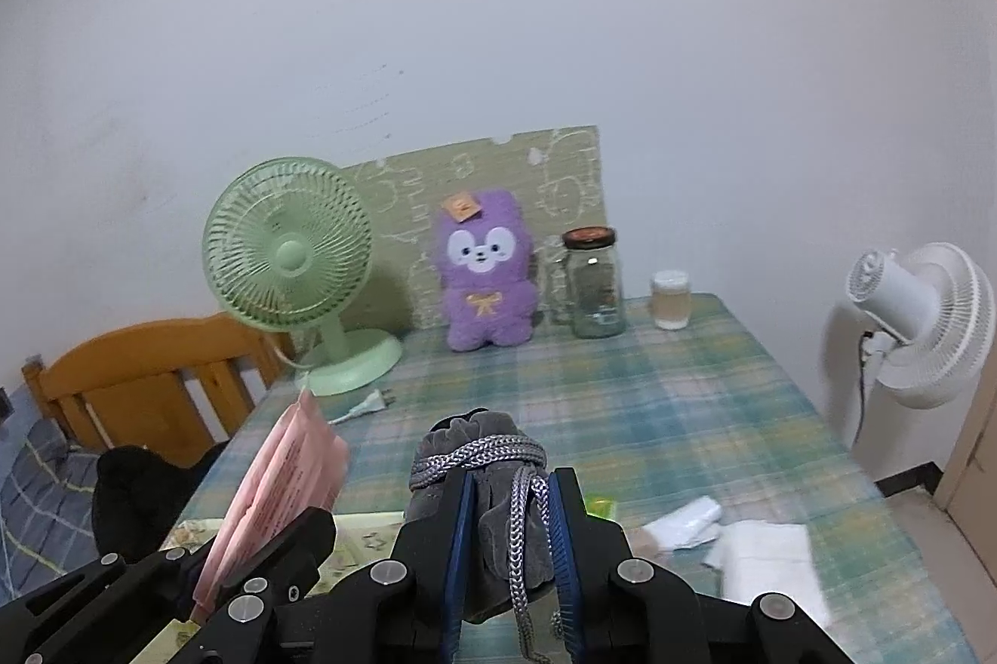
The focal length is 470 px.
Between the white cloth at 761,556 and the grey drawstring pouch, what's closest to the camera? -> The grey drawstring pouch.
The purple plush: how wide? Round it. -> About 0.12 meters.
how long is the purple plush
Round it. -> About 0.22 meters.
What distance is there between the grey drawstring pouch at 489,597 and the purple plush at 481,253? Round it. -> About 0.55 meters.
Let me know the depth of the purple plush. Round it. -> About 0.61 meters.
